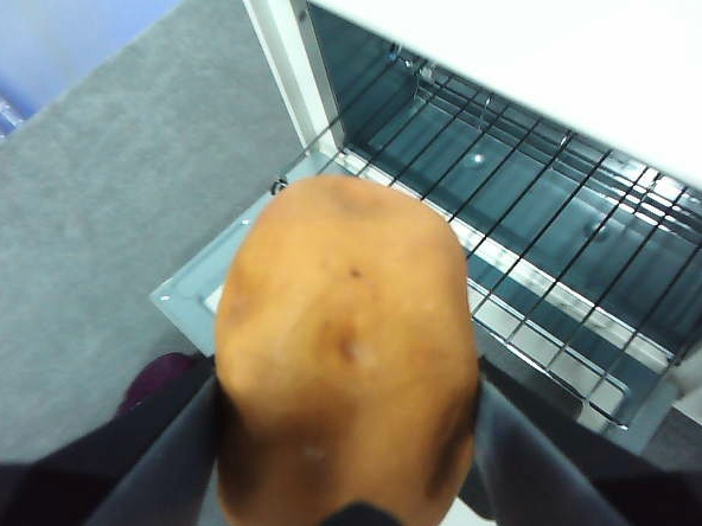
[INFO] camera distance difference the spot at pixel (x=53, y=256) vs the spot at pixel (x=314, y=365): 0.37 m.
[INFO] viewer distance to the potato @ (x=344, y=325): 0.10 m.
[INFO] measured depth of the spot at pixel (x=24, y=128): 0.55 m.
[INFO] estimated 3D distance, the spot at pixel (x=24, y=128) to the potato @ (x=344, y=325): 0.58 m.
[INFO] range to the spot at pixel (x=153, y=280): 0.44 m.
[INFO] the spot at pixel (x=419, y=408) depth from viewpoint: 0.10 m.
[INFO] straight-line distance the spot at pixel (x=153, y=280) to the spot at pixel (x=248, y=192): 0.11 m.
